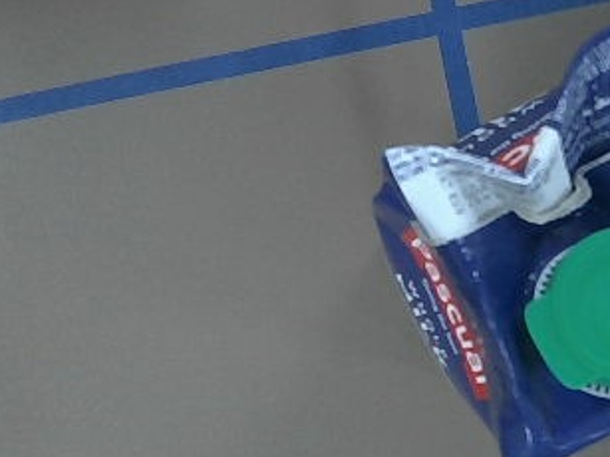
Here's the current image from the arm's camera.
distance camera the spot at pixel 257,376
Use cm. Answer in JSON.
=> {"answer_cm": 37.2}
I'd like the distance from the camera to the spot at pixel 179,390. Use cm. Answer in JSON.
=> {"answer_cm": 37.6}
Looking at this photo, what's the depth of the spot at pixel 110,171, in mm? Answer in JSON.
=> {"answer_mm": 385}
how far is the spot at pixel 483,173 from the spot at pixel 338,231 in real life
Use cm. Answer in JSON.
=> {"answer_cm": 20.4}
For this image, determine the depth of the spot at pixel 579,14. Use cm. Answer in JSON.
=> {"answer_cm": 36.6}
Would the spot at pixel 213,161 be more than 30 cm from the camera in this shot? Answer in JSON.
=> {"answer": true}
